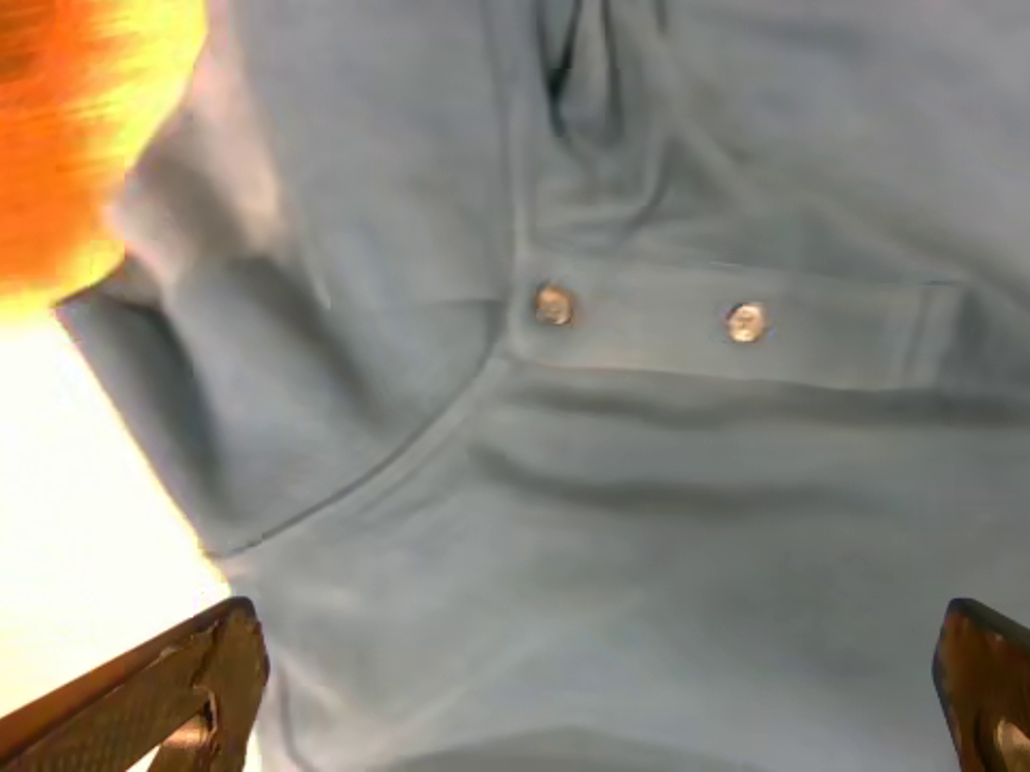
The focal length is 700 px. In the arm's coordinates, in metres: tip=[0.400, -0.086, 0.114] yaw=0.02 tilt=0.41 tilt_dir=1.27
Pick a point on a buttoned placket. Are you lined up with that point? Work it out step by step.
Buttoned placket: pixel (734, 322)
Going straight down, the gripper lands at: (549, 471)
Offset right in the image ≈ 0.059 m
Offset up in the image ≈ 0.047 m
Image right, in the arm's axes = (cos(yaw), sin(yaw)) = (cos(0.02), sin(0.02)) = (1.000, 0.020)
Image up, in the arm's axes = (-sin(yaw), cos(yaw)) = (-0.020, 1.000)
Move = offset right × image right + offset up × image up = 0.059 × (1.000, 0.020) + 0.047 × (-0.020, 1.000) = (0.058, 0.048) m
Goal = tip + move = (0.400, -0.086) + (0.058, 0.048) = (0.458, -0.038) m
Distance to move = √(0.058² + 0.048²) = 0.075 m
Lined up (within 0.02 m)? 0.075 ≥ 0.02, so no
